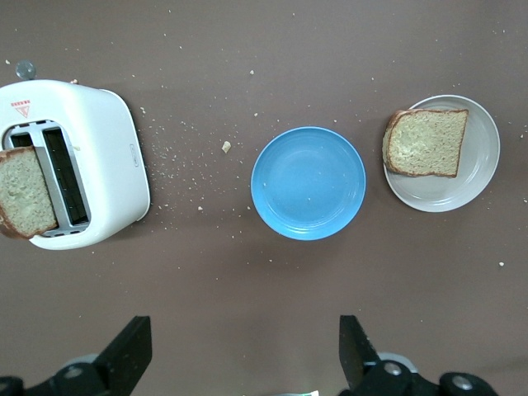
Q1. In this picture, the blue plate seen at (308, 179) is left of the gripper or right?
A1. right

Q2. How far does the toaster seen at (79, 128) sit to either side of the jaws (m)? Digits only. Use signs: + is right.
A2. -0.226

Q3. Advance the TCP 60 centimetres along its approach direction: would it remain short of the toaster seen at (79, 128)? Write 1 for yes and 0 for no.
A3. 0

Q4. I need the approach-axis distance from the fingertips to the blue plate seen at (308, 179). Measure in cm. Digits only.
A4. 40.9

